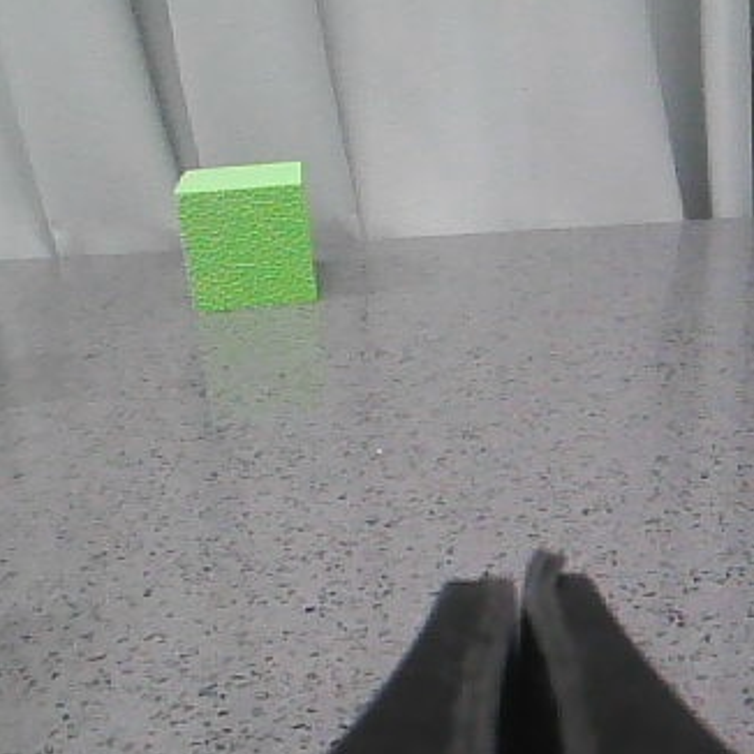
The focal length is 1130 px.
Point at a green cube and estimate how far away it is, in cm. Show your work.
Location: (244, 213)
Edge pixels: (184, 242), (308, 229)
Size in the image = sqrt((308 - 184)^2 + (242 - 229)^2) = 125 px
Actual size: about 5.9 cm
Depth = focal length * actual size / size in the image = 1130 * 5.9 / 125 = 53.3 cm
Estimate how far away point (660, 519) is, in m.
0.337
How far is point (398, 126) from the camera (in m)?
0.679
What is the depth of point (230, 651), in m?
0.287
